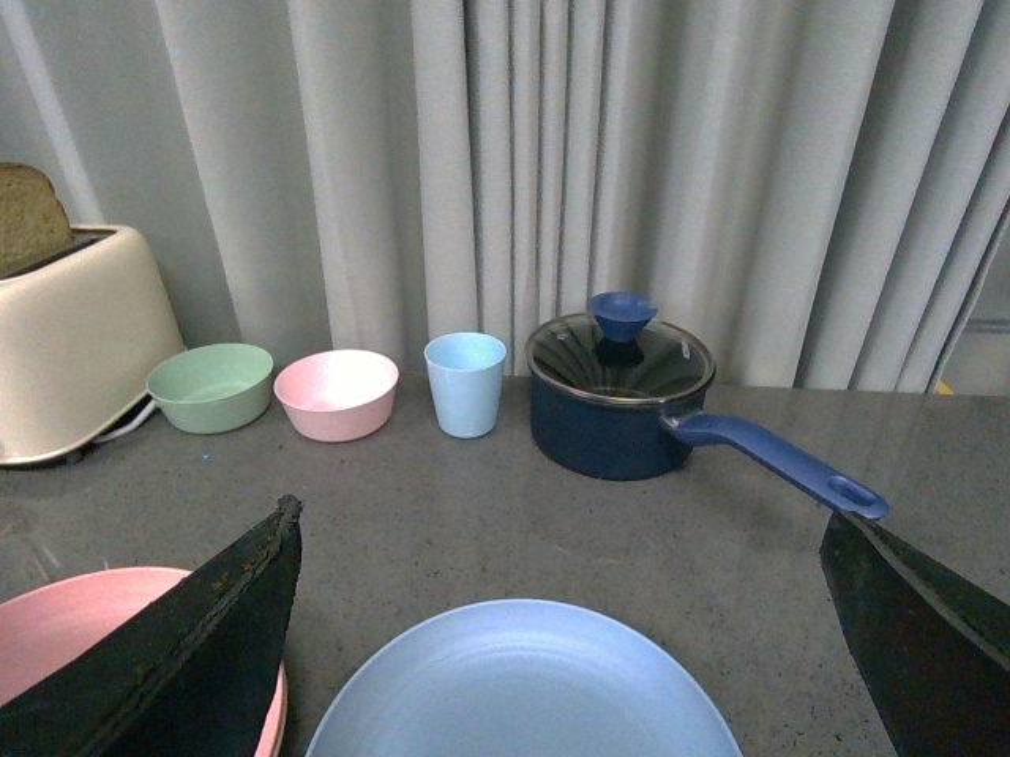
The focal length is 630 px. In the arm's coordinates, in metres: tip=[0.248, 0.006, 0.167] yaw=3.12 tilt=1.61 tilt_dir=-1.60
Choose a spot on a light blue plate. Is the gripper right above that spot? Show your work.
Light blue plate: at (521, 686)
Where the gripper would land: below the picture
Gap right in the picture ≈ -0.007 m
Gap up in the picture ≈ 0.166 m
Picture right, in the arm's axes = (cos(yaw), sin(yaw)) = (cos(3.12), sin(3.12)) = (-1.000, 0.022)
Picture up, in the arm's axes = (-sin(yaw), cos(yaw)) = (-0.022, -1.000)
Move = gap right × picture right + gap up × picture up = -0.007 × (-1.000, 0.022) + 0.166 × (-0.022, -1.000) = (0.003, -0.166) m
New position = tip + move = (0.248, 0.006) + (0.003, -0.166) = (0.251, -0.160) m
Length of the move = √(0.003² + (-0.166)²) = 0.166 m
Lined up (within 0.02 m)? 0.166 ≥ 0.02, so no
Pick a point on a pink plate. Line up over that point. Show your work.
Pink plate: at (79, 623)
Where the gripper would land: below the picture
Gap right in the picture ≈ -0.281 m
Gap up in the picture ≈ 0.196 m
Picture right, in the arm's axes = (cos(yaw), sin(yaw)) = (cos(3.12), sin(3.12)) = (-1.000, 0.022)
Picture up, in the arm's axes = (-sin(yaw), cos(yaw)) = (-0.022, -1.000)
Move = gap right × picture right + gap up × picture up = -0.281 × (-1.000, 0.022) + 0.196 × (-0.022, -1.000) = (0.277, -0.202) m
New position = tip + move = (0.248, 0.006) + (0.277, -0.202) = (0.525, -0.196) m
Length of the move = √(0.277² + (-0.202)²) = 0.343 m
Lined up before the move (within 0.02 m)? 0.343 ≥ 0.02, so no
